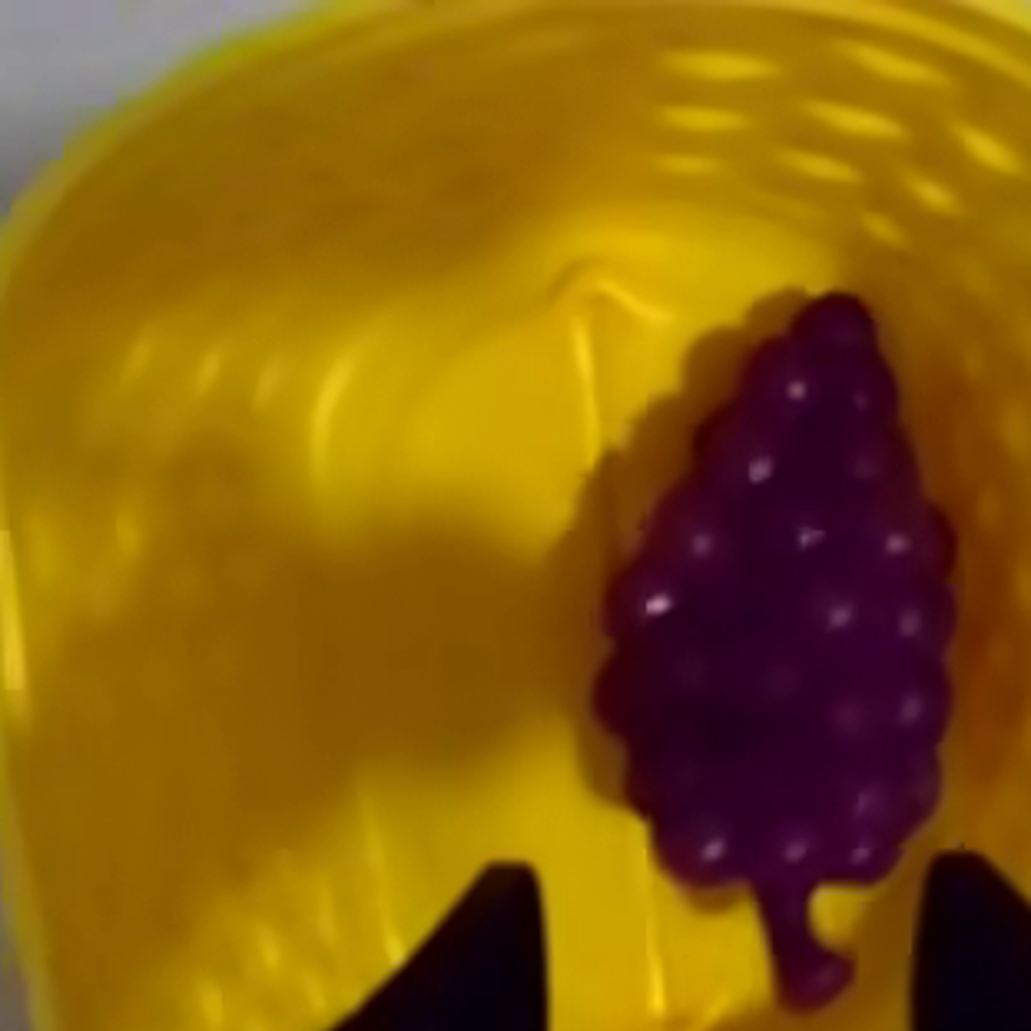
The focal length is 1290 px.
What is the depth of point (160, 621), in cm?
22.9
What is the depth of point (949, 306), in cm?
23.8
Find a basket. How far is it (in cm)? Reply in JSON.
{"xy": [217, 532], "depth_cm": 24.7}
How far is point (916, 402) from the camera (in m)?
0.261
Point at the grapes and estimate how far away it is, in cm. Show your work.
Position in the image: (790, 611)
Edge pixels: (751, 891), (817, 298)
Span in the image = sqrt((817 - 751)**2 + (891 - 298)**2) = 597 px
True span ~ 12.1 cm
Depth = focal length * true span / span in the image = 1290 * 12.1 / 597 = 26.1 cm
